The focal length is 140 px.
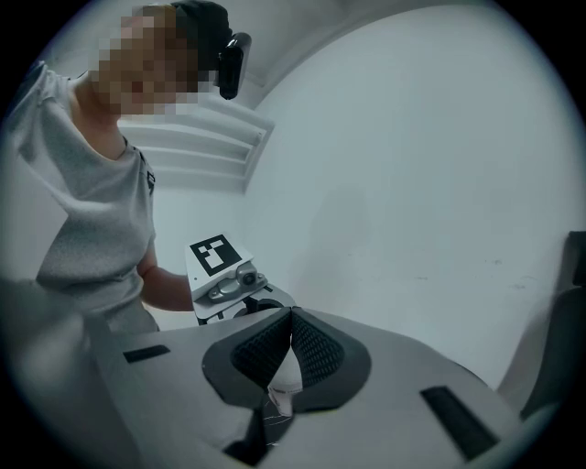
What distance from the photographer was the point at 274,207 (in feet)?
3.050

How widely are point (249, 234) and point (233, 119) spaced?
958mm

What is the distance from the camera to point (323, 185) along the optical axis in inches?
25.07

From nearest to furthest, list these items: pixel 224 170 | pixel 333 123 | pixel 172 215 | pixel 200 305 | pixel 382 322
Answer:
pixel 200 305 < pixel 382 322 < pixel 333 123 < pixel 172 215 < pixel 224 170

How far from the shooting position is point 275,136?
0.891 meters

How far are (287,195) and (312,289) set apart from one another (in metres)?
0.568

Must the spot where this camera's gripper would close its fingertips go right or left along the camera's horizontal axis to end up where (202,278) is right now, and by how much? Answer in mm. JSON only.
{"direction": "left", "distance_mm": 92}

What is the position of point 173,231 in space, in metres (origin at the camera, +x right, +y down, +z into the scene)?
(-0.992, -0.049, 0.950)

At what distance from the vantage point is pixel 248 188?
47.38 inches

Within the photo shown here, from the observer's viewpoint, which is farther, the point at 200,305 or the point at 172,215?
the point at 172,215

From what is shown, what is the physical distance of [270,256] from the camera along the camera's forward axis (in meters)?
0.992

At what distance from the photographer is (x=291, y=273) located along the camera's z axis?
0.837 metres

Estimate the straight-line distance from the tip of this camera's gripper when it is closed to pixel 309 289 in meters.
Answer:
0.679

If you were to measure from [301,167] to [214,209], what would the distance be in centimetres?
88.3

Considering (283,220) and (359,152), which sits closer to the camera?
(359,152)

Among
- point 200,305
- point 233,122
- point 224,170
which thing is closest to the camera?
point 200,305

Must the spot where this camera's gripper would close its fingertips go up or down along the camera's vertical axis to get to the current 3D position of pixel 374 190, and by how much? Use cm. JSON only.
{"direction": "up", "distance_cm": 23.1}

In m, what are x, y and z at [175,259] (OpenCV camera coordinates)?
(-0.989, 0.192, 0.962)

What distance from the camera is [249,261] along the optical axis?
0.607 ft

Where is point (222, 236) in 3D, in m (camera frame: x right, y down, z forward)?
(-0.099, 0.000, 0.185)

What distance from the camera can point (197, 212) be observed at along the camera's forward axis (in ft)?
3.500

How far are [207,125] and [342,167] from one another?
3.411 ft

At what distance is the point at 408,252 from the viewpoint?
1.290 feet

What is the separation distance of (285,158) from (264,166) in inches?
10.02

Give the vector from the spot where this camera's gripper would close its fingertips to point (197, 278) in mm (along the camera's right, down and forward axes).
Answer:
(-97, -8, 25)

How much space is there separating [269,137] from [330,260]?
1010mm

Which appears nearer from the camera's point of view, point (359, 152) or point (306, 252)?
point (359, 152)
